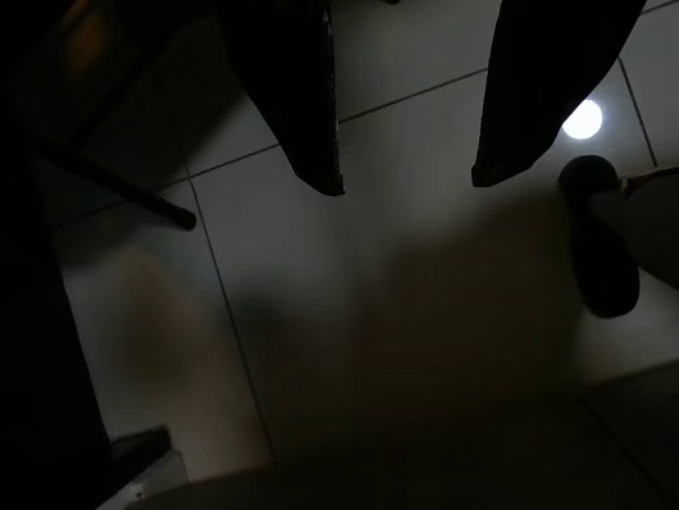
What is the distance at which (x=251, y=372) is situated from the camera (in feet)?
2.12

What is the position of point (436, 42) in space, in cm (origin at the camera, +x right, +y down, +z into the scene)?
(11.4, -25.0, 59.0)

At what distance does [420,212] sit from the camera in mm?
594

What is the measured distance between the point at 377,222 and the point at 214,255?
0.699 feet

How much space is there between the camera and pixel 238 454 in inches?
25.41

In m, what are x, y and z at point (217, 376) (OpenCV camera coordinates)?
(-0.155, 0.154, 0.654)

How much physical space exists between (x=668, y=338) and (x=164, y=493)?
60.3cm

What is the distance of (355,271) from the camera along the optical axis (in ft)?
2.01

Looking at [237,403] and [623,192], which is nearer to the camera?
[623,192]

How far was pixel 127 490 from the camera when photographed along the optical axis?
22.89 inches

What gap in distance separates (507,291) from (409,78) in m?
0.28

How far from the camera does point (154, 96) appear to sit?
2.214 ft

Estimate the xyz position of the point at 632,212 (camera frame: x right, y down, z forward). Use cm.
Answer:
(21.9, -3.2, 36.6)

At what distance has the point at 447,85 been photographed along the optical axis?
587 mm

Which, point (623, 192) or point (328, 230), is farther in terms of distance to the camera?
point (328, 230)

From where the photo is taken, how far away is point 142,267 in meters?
0.67

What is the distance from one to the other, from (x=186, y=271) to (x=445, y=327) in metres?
0.33

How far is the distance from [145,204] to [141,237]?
0.275ft

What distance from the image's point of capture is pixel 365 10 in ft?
1.98

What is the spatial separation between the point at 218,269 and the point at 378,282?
0.21 metres
